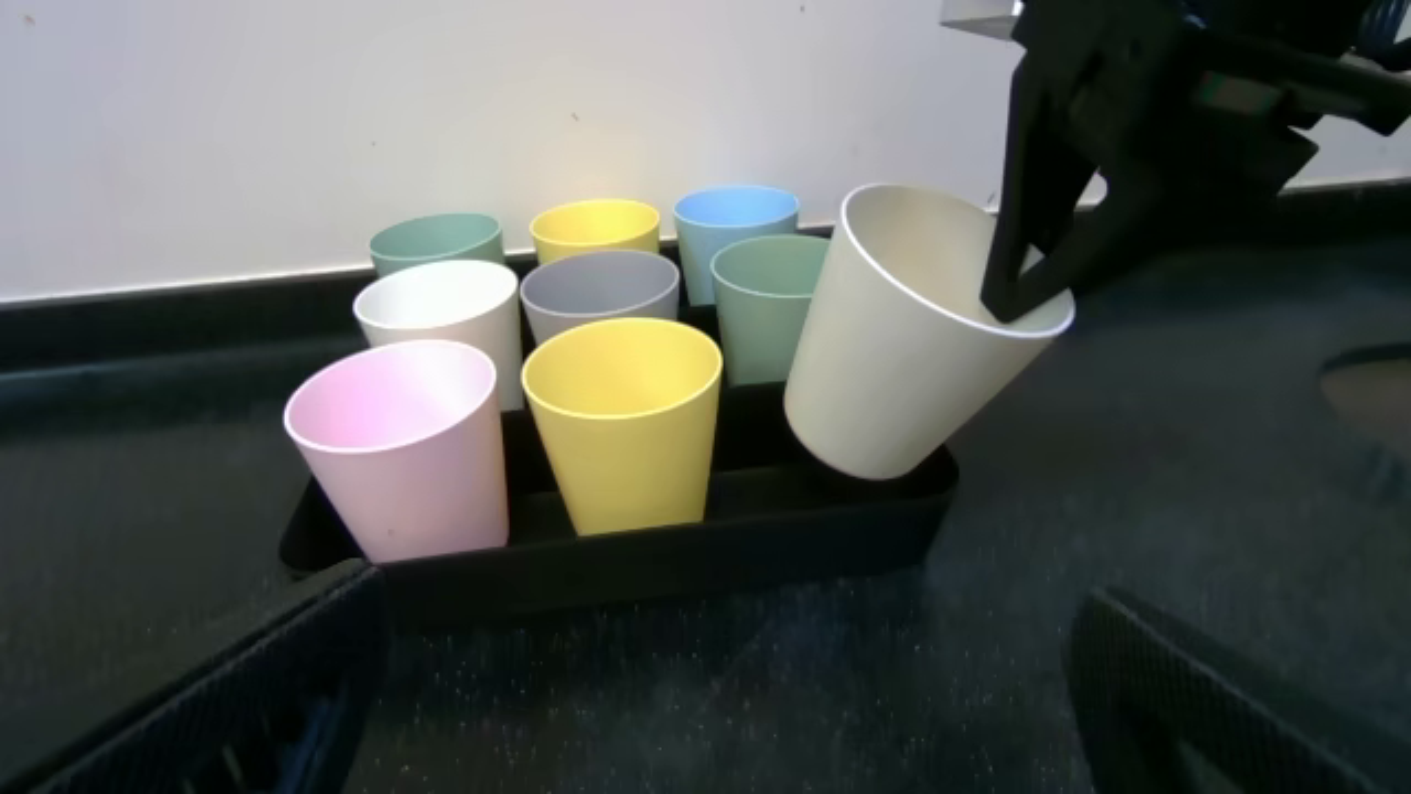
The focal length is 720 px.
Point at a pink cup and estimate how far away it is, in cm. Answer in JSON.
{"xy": [393, 411], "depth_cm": 29.3}
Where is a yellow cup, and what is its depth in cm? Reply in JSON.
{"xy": [620, 378], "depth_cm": 30.1}
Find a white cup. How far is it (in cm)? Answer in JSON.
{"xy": [909, 356], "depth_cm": 22.3}
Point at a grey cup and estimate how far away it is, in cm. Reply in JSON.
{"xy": [600, 285], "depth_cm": 36.7}
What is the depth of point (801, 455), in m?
0.352
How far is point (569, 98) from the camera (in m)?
0.427
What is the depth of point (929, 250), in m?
0.257
